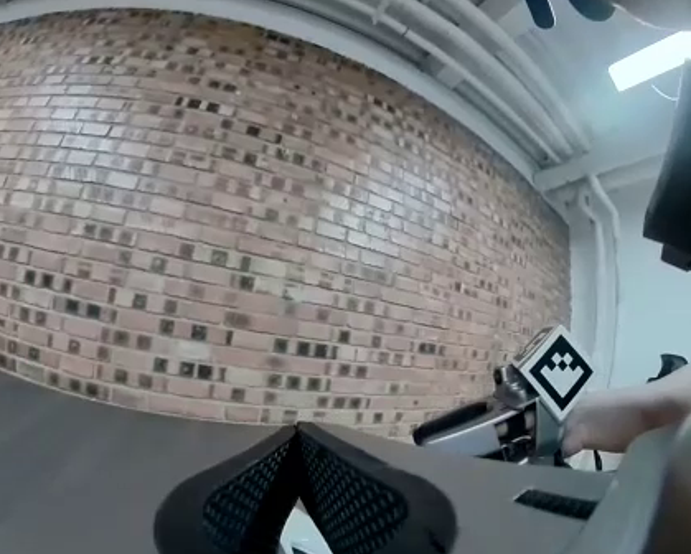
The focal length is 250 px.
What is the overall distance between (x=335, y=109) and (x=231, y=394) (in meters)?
1.195

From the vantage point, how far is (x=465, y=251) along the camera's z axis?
127.1 centimetres

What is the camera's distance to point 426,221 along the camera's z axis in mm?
1149

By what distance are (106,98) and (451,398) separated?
197.2 centimetres

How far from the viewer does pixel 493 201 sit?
1.479 metres

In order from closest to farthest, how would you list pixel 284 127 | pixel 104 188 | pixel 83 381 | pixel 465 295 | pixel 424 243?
pixel 83 381, pixel 104 188, pixel 284 127, pixel 424 243, pixel 465 295

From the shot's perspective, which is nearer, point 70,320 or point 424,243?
point 70,320

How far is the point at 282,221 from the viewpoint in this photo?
0.823 meters

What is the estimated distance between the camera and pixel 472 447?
8.18 inches

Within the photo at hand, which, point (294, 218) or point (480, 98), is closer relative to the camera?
point (294, 218)

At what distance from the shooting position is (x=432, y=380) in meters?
1.085

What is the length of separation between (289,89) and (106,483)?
133.4cm

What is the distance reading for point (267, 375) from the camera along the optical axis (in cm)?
74.3

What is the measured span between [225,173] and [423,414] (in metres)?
1.278

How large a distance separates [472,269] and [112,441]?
155.3cm

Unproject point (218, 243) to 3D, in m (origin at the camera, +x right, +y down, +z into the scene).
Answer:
(-0.394, -0.113, 0.715)

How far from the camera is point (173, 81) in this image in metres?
0.681

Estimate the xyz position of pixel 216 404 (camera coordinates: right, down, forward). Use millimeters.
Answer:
(-396, 404, 653)

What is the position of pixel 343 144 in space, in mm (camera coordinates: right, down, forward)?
(6, -551, 984)

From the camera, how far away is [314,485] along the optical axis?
7.9 centimetres

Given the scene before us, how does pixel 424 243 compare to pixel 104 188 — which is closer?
pixel 104 188

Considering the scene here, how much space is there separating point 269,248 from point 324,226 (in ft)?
0.715

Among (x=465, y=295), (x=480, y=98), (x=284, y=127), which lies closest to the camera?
(x=284, y=127)
